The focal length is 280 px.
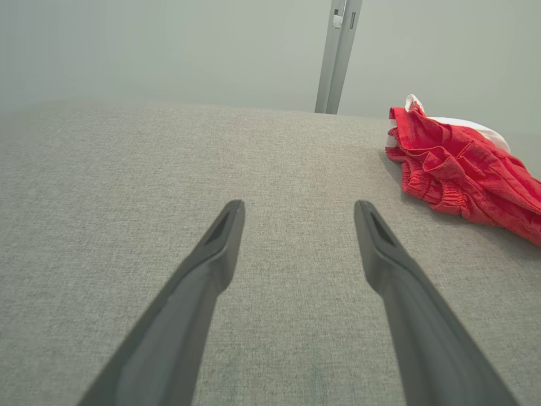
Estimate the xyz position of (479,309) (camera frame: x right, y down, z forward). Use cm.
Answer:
(14.7, 7.5, 18.2)

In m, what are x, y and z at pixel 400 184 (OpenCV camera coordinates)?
(0.135, -0.019, 0.278)

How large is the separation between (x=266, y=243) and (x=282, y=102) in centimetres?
60.5

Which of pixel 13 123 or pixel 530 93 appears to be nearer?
pixel 13 123

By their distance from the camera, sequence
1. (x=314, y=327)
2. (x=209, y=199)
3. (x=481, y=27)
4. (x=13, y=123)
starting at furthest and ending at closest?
1. (x=481, y=27)
2. (x=13, y=123)
3. (x=209, y=199)
4. (x=314, y=327)

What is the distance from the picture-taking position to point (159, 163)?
0.28 metres

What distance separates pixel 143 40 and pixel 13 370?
0.67 m

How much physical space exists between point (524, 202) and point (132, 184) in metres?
0.33

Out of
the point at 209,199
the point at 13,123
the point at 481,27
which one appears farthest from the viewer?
the point at 481,27

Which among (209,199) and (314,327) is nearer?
(314,327)

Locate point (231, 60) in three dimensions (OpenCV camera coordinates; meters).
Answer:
(-0.093, -0.341, 0.660)

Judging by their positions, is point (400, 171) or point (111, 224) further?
point (400, 171)

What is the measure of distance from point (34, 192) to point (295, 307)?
235 millimetres

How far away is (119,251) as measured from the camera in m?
0.20

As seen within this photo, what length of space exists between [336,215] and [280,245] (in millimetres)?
61

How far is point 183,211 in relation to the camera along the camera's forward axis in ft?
0.75

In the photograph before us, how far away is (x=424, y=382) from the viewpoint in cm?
5.7

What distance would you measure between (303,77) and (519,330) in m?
0.67

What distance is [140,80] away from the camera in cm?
68.5

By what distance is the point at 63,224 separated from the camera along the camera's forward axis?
21.4 cm

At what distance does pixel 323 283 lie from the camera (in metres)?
0.19

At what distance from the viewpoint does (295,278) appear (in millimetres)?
190

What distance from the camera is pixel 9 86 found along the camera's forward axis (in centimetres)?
67.2
